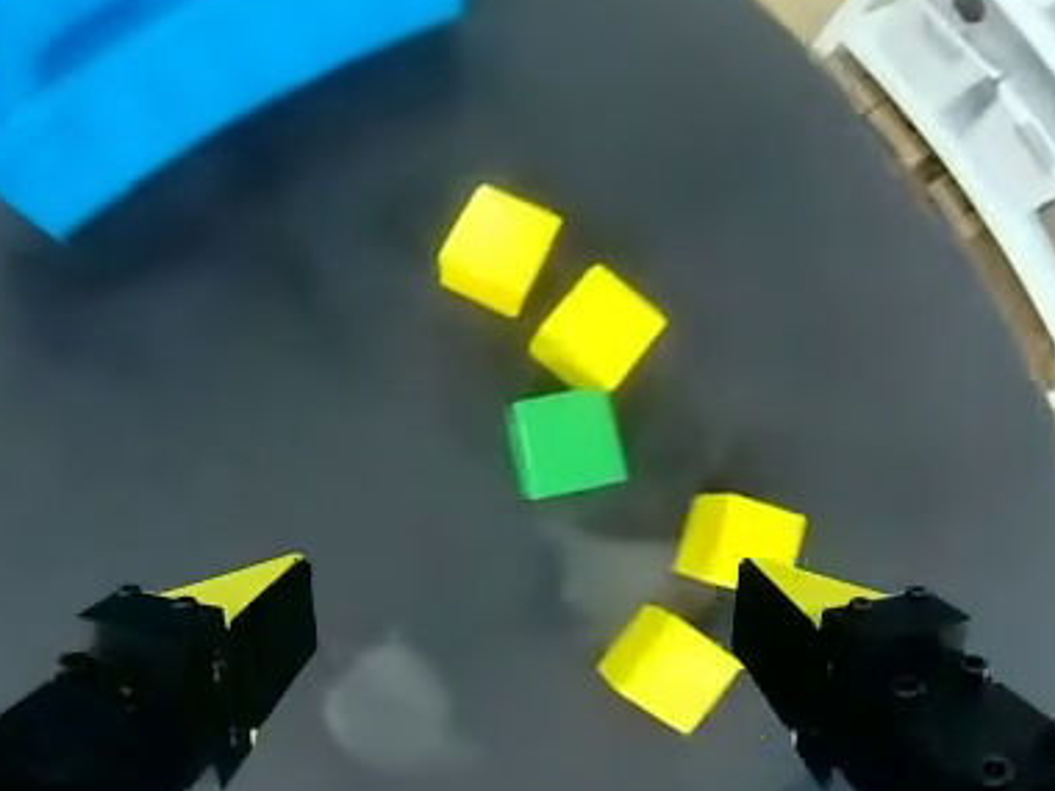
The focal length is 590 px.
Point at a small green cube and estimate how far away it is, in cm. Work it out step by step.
Location: (567, 451)
Edges: (512, 454), (618, 431)
Apparent span = √((618 - 512)² + (454 - 431)²) = 108 px
Real span ≈ 3.2 cm
Distance = focal length · real span / apparent span = 590 · 3.2 / 108 = 17.5 cm
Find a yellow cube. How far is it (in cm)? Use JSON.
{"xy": [659, 664], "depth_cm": 15.7}
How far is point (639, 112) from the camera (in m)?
0.237
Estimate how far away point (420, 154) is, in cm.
22.0
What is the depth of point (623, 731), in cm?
17.7
